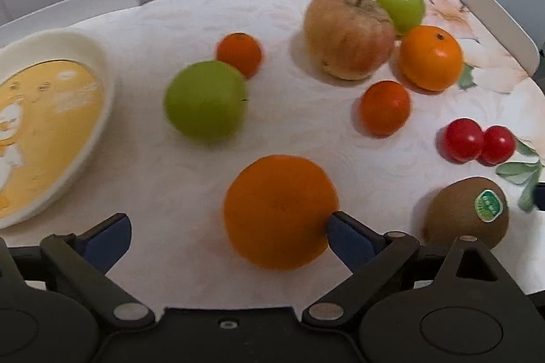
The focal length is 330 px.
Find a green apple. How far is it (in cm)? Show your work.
Location: (206, 98)
Edge pixels: (195, 139), (216, 60)
Apparent span = sqrt((216 - 195)^2 + (139 - 60)^2) = 82 px
Actual span ≈ 5.2 cm
Depth = focal length * actual span / apparent span = 330 * 5.2 / 82 = 20.9 cm
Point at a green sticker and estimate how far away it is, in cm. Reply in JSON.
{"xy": [487, 204], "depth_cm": 14.7}
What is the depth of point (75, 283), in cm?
6.9
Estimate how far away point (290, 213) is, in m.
0.147
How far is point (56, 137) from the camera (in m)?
0.238
